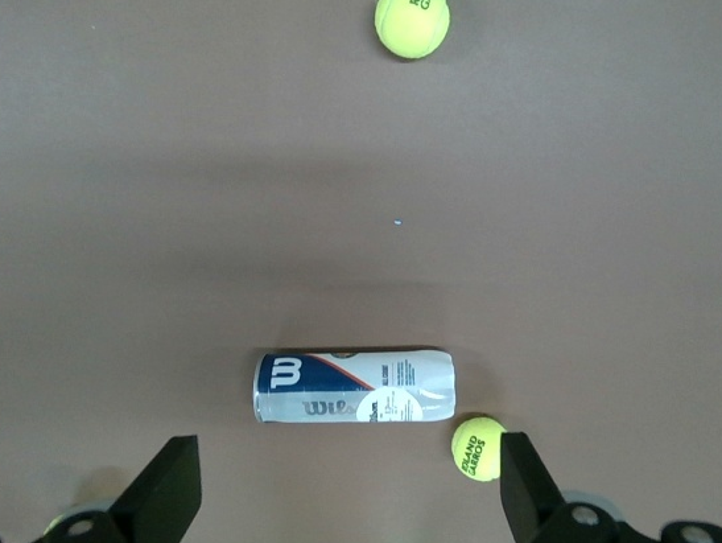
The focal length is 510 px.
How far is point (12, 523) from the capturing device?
2.320 ft

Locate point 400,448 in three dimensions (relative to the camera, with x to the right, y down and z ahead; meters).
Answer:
(0.049, 0.217, 0.631)

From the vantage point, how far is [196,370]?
2.035ft

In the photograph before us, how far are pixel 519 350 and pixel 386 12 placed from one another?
38.5 centimetres

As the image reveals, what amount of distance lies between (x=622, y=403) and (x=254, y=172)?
49.9cm

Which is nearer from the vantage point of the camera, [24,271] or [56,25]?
[56,25]

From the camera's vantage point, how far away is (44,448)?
2.195ft

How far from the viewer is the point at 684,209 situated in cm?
52.2

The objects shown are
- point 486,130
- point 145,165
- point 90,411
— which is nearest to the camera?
point 486,130

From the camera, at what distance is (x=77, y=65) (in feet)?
1.732

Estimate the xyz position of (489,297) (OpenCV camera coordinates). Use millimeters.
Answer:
(143, 29, 567)

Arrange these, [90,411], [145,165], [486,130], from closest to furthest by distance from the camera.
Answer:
[486,130], [145,165], [90,411]

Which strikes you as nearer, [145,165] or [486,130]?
[486,130]

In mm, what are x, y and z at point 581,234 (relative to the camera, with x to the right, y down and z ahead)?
(238, -40, 538)

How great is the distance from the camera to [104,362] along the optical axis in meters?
0.626

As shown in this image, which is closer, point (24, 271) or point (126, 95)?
point (126, 95)

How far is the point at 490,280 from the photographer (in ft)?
1.841

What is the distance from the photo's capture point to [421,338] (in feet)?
1.927

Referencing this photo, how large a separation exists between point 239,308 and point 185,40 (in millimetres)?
289

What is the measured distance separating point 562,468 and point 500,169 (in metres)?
0.377

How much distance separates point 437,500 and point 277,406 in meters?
0.265

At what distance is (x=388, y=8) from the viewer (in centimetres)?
44.3

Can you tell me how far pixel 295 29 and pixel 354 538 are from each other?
0.617 m
